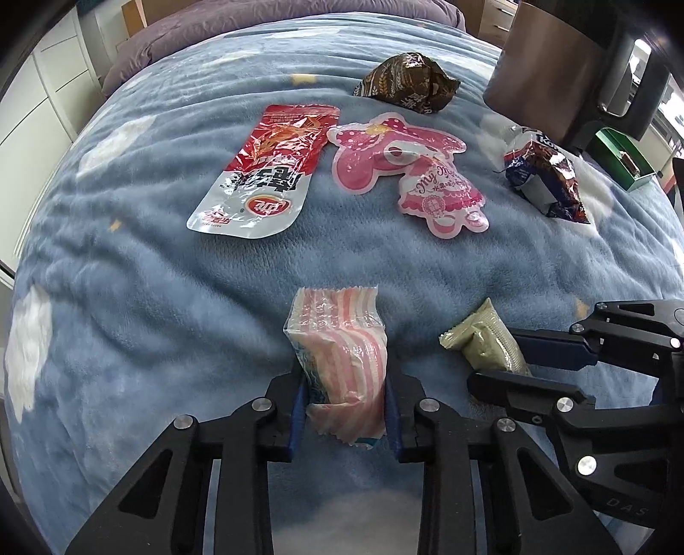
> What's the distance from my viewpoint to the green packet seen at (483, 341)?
0.102 m
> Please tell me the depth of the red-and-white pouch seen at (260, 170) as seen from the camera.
0.143 m
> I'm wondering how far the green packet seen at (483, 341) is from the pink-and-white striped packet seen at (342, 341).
0.064 m
